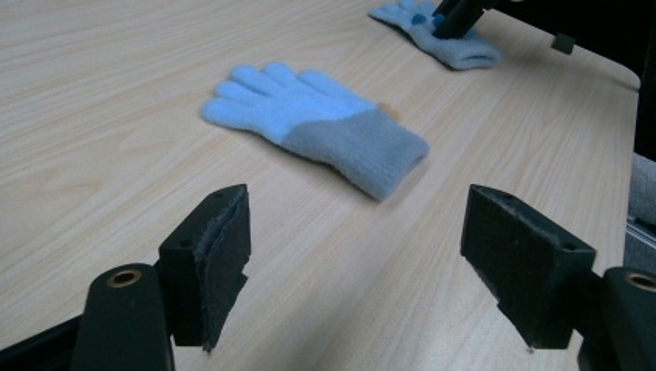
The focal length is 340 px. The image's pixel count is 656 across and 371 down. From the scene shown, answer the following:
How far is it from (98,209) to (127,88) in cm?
9.1

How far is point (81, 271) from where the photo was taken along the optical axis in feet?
0.440

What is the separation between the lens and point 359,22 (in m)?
0.319

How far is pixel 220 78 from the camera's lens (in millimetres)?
228

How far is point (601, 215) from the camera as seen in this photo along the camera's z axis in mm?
207

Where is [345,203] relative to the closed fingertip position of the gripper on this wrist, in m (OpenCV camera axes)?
(0.000, 0.002, 0.066)

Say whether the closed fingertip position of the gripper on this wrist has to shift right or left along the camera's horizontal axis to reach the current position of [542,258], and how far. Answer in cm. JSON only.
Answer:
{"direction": "right", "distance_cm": 3.6}

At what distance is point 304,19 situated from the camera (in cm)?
30.4

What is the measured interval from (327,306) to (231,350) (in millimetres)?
41

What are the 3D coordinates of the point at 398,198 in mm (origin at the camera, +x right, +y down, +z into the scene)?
(39, 7, 188)

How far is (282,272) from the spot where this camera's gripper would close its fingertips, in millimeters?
55

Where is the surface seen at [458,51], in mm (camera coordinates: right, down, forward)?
(111, -114, 284)

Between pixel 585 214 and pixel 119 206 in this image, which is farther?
pixel 585 214

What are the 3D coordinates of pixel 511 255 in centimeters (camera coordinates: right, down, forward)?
(4.4, 1.7, 8.0)

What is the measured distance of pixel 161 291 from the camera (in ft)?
0.205

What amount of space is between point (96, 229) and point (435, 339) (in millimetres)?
154

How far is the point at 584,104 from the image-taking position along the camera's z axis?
0.295m

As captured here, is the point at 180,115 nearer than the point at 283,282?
No

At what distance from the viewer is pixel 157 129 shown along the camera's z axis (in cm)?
18.9

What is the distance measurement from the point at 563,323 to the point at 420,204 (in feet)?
0.388

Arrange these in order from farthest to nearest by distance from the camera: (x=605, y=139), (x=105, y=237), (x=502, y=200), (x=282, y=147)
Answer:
(x=605, y=139) → (x=282, y=147) → (x=105, y=237) → (x=502, y=200)

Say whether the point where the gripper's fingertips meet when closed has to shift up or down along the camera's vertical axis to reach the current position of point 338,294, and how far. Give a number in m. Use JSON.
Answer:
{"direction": "down", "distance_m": 0.040}

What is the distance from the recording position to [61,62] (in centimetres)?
21.0

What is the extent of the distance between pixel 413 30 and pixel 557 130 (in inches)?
5.85

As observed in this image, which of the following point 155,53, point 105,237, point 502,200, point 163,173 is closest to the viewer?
point 502,200

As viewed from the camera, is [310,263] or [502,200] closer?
[502,200]
